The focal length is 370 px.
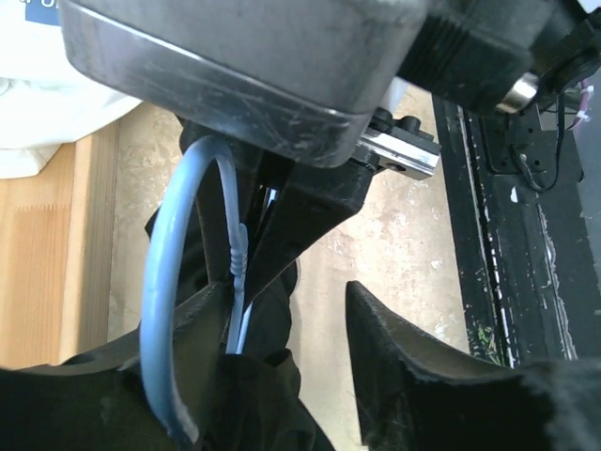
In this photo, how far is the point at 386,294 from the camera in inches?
14.97

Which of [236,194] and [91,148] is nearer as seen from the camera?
[236,194]

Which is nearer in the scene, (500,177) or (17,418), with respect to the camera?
(17,418)

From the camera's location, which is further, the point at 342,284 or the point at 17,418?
the point at 342,284

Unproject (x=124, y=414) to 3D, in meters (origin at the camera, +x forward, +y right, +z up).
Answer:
(0.064, -0.032, -0.033)

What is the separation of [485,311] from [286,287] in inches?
8.70

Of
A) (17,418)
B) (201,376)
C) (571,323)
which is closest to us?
(17,418)

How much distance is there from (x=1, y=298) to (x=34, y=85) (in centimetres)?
20.6

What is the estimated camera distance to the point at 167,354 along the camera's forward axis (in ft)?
0.256

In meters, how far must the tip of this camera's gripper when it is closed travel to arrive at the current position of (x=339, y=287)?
0.237

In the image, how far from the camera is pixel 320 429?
341 mm

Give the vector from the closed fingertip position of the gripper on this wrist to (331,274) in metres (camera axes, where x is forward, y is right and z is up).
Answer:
(0.233, 0.035, -0.023)

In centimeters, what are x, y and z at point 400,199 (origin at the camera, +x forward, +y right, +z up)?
(40.5, 10.6, 3.2)

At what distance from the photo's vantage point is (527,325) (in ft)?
1.241

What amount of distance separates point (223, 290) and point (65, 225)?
311mm

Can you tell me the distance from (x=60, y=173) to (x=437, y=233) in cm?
40.7

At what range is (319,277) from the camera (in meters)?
0.379

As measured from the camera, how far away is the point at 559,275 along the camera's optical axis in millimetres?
389

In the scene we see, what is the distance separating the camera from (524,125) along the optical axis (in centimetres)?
42.3

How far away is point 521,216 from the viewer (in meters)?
0.404

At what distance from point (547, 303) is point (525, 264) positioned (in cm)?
4.5

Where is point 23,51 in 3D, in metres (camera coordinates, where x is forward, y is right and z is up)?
(0.337, -0.263, 0.165)

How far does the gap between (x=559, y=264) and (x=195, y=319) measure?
41.9 centimetres

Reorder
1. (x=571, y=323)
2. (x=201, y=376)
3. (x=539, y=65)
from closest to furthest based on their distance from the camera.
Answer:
(x=201, y=376), (x=539, y=65), (x=571, y=323)

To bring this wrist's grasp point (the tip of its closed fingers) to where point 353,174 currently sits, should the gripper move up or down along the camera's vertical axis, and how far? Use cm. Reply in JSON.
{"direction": "up", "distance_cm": 4.0}

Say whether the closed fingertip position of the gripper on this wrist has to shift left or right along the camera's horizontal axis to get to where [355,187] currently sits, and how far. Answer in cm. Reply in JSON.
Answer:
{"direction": "right", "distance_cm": 2.2}

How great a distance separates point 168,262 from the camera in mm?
71
